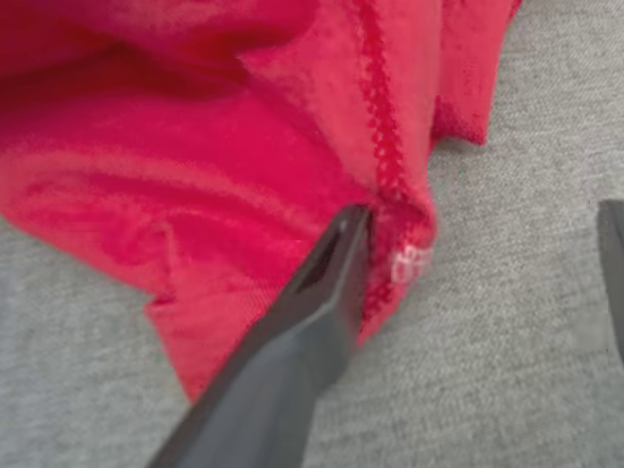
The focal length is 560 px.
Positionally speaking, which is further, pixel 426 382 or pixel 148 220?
pixel 148 220

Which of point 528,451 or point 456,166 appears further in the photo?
point 456,166

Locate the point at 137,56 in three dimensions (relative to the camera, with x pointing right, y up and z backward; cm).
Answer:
(-3.8, 4.0, -13.5)

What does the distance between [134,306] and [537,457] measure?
7.9 cm

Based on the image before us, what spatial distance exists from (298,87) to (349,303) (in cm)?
4.2

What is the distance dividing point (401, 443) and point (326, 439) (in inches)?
0.50

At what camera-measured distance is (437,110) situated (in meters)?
0.112

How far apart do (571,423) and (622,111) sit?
0.229 ft

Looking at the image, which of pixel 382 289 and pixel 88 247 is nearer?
pixel 382 289

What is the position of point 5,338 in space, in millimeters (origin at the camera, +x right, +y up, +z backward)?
(-55, -19, -122)

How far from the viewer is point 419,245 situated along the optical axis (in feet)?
0.308

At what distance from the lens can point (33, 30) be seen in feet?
0.390

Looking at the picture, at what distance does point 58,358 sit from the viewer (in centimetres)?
11.8

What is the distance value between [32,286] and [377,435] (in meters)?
0.073

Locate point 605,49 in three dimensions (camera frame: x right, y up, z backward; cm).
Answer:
(7.2, 4.6, -12.3)

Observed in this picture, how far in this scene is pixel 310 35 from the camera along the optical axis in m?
0.103

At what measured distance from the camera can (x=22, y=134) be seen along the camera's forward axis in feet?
0.435

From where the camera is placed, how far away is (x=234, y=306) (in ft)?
0.356

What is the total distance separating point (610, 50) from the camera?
0.400 feet

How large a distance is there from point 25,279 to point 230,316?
1.77 inches

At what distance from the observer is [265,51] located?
4.41 inches
